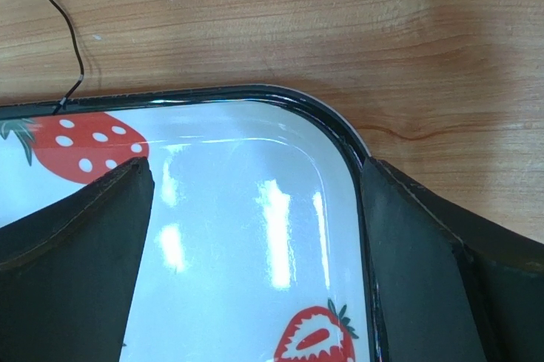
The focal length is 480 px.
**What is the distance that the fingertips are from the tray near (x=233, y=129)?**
4cm

